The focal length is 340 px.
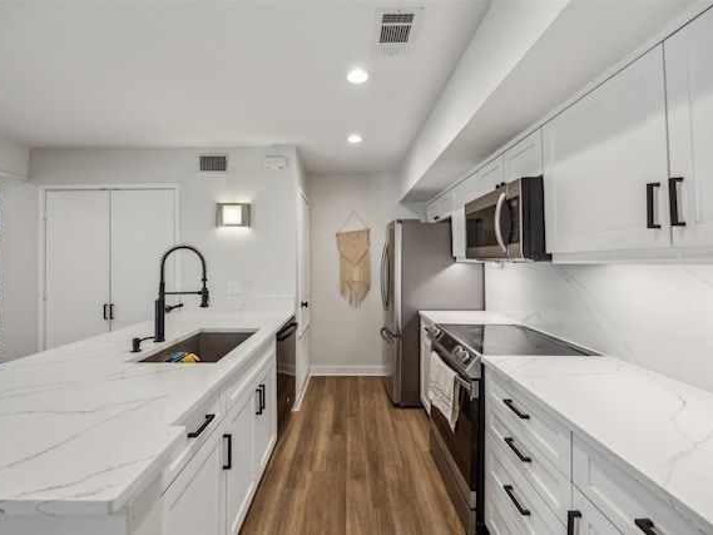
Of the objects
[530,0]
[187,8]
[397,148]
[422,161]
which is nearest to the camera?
[530,0]

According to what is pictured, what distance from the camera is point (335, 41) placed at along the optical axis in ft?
5.93

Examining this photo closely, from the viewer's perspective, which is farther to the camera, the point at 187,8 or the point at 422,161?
the point at 422,161

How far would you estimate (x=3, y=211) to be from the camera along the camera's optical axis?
131 inches

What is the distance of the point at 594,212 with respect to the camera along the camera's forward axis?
136 cm

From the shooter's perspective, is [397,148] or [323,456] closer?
[323,456]

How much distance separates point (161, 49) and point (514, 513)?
9.34 ft

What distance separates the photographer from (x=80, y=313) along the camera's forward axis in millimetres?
3374

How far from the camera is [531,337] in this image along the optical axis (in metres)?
2.14

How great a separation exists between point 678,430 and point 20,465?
5.31 ft

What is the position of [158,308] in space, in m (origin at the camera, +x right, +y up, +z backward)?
(-1.05, -0.22, -1.77)

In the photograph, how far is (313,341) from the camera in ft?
14.5

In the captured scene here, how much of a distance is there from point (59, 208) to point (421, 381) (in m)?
4.01

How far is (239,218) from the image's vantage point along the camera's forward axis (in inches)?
130

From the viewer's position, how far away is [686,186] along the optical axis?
989 millimetres

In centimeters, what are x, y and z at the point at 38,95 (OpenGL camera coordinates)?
(-227, 122, -235)

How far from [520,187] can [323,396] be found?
2891 mm

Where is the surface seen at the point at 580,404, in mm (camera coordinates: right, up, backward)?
(735, -449, -1142)

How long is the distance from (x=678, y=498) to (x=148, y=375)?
5.10 ft

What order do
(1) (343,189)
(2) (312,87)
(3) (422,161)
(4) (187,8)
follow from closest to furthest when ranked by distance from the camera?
(4) (187,8)
(2) (312,87)
(3) (422,161)
(1) (343,189)

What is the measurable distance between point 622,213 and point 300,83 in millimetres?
1933

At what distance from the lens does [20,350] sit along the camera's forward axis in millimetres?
3375

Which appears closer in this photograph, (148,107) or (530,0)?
(530,0)
